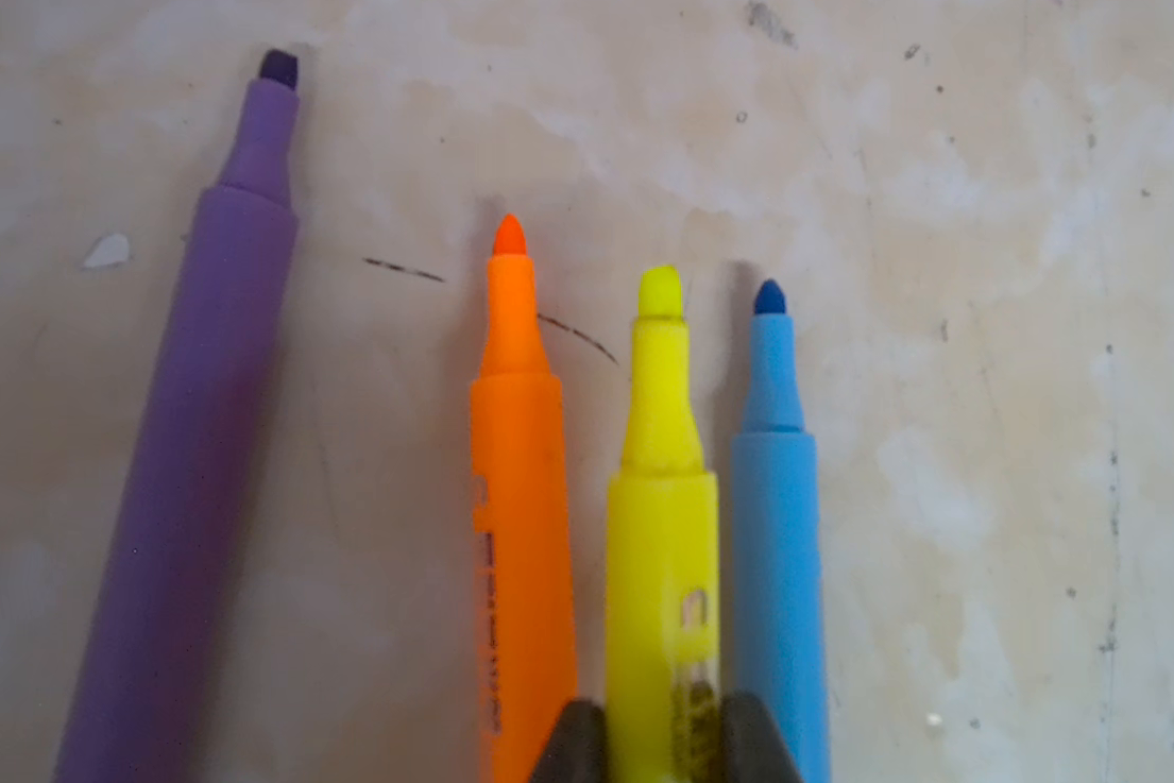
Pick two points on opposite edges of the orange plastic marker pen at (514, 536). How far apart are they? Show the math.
Actual size ~ 1.4 cm
Opposite edges: (479, 538), (569, 535)
Size in pixels = sqrt((569 - 479)**2 + (538 - 535)**2) = 90 px
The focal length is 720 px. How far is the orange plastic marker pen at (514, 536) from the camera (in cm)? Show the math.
Depth = focal length * actual size / size in pixels = 720 * 1.4 / 90 = 11.2 cm
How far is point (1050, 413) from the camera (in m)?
0.141
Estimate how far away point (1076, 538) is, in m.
0.138
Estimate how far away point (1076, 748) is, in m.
0.130
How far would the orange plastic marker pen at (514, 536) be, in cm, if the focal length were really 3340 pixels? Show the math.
Depth = focal length * actual size / size in pixels = 3340 * 1.4 / 90 = 52.0 cm
